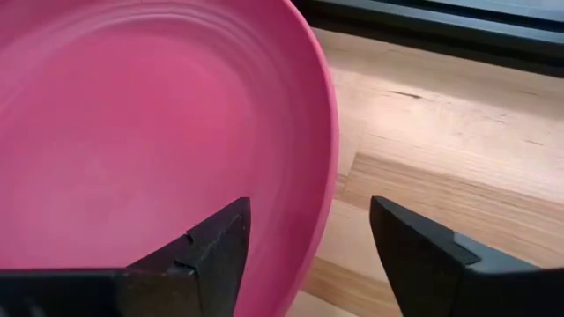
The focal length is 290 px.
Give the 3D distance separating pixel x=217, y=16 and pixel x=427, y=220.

14.3 cm

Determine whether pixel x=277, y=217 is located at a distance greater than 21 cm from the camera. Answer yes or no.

no

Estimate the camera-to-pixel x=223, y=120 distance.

14.9 cm

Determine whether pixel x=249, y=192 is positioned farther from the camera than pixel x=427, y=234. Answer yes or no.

yes

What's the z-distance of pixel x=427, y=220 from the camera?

8.5 cm

